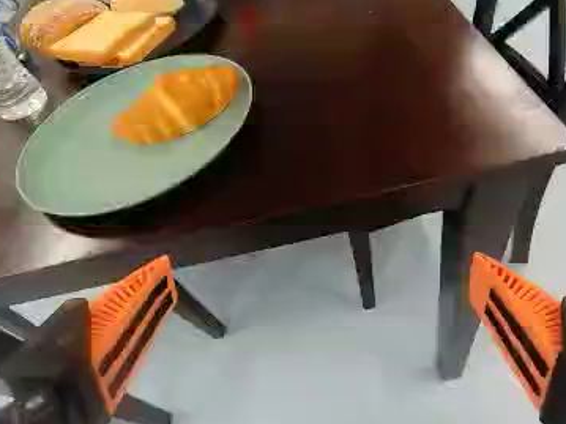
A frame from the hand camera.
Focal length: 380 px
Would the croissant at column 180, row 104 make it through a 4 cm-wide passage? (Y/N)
N
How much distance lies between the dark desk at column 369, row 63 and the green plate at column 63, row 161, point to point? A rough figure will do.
About 33 cm
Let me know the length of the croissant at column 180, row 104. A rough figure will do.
About 13 cm
